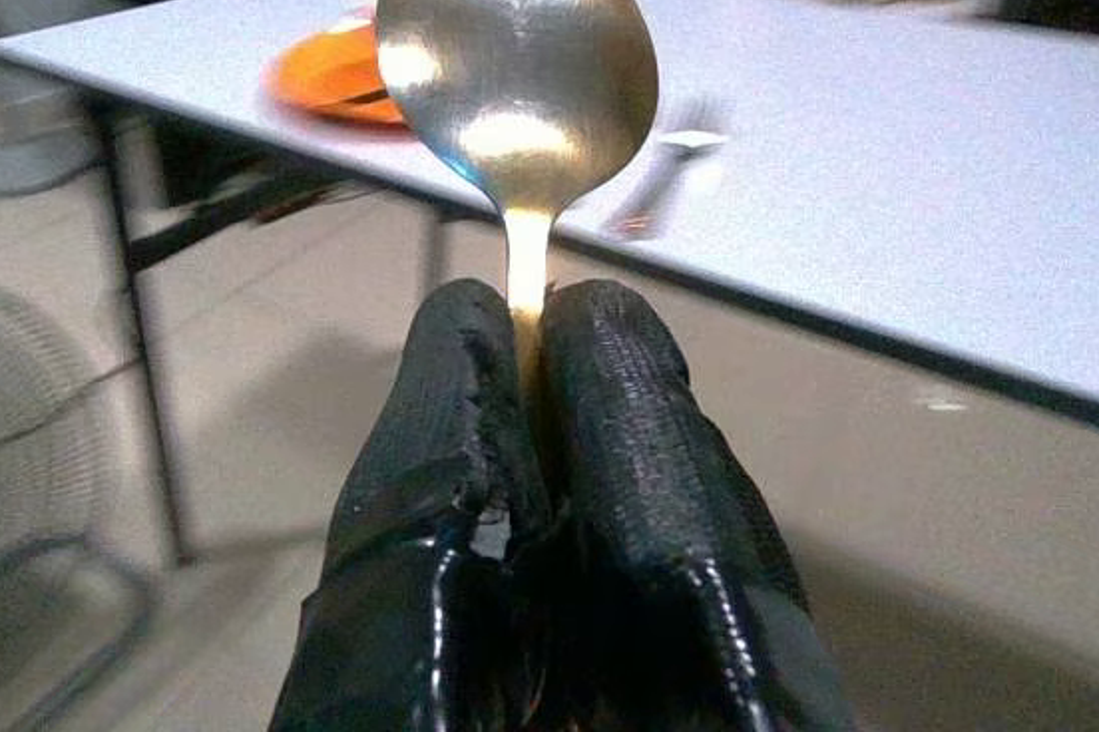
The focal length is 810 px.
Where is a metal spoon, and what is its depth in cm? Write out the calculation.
Location: (512, 56)
Edges: (452, 170), (657, 79)
Size in pixels = √((657 - 452)² + (170 - 79)²) = 224 px
Physical size ≈ 3.5 cm
Distance = focal length × physical size / size in pixels = 810 × 3.5 / 224 = 12.7 cm
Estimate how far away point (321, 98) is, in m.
0.545
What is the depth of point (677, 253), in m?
0.405
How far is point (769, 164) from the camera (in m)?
0.500
